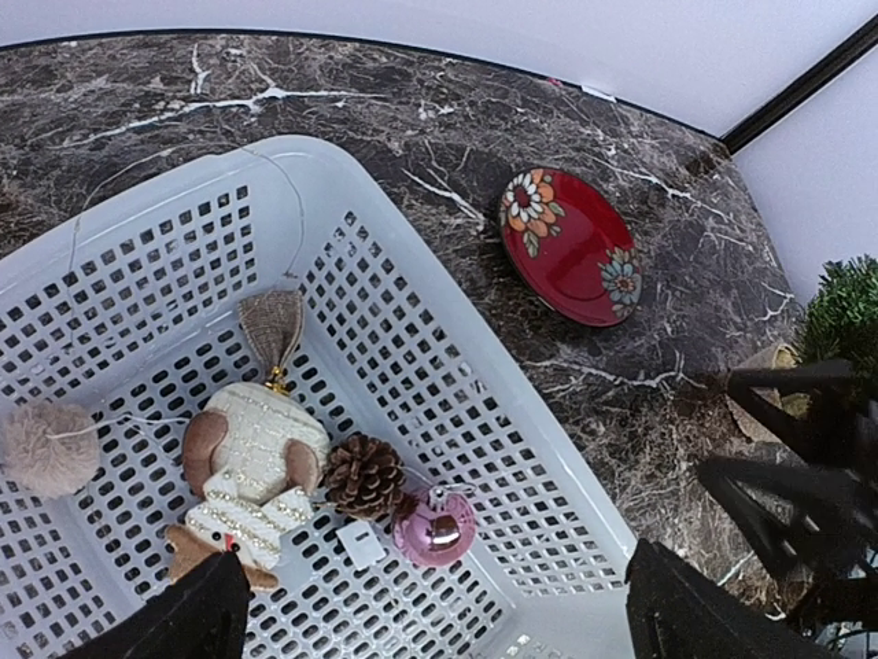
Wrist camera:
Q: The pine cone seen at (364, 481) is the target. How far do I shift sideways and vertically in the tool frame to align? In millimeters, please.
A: Move 36 mm left and 79 mm down.
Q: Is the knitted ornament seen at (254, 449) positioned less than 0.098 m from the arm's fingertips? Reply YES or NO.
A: NO
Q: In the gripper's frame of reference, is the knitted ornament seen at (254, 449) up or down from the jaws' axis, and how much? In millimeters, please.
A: Go 65 mm down.
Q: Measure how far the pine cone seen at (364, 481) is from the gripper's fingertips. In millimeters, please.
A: Looks like 148 mm.
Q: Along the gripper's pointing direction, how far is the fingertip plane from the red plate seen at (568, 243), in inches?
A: 13.3 in ahead.
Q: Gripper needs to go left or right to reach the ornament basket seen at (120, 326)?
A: The ornament basket seen at (120, 326)? left.
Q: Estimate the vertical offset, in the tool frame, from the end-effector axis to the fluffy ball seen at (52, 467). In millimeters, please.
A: Move 43 mm down.
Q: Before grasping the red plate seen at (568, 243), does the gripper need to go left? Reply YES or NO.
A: NO
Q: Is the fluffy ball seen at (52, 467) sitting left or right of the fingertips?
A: left
